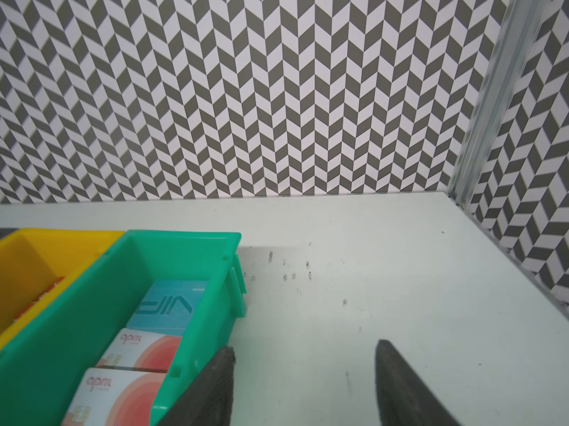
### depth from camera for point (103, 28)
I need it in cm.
37.4 centimeters

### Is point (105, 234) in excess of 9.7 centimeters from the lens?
yep

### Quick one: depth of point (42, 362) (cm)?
15.3 centimeters

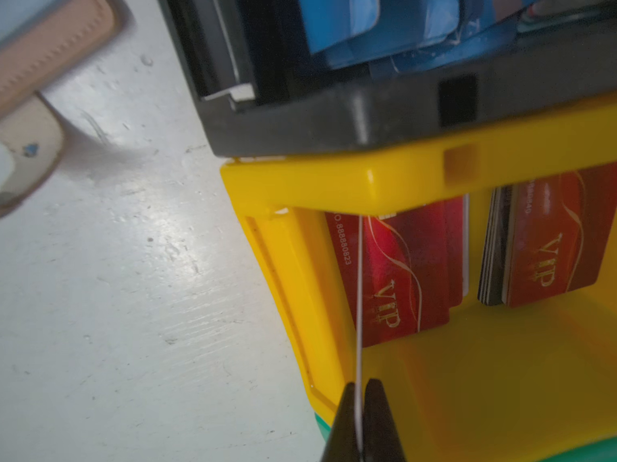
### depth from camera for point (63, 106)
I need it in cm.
11.5 centimeters

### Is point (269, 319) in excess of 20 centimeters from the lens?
nope

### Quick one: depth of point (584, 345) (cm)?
11.3 centimeters

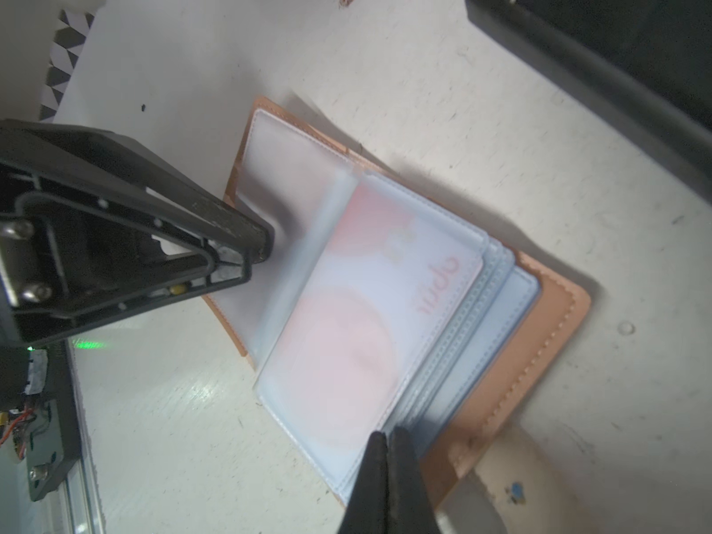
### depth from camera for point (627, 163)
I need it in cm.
8.1 centimeters

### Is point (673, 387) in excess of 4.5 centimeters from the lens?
yep

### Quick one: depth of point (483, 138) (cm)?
10.2 centimeters

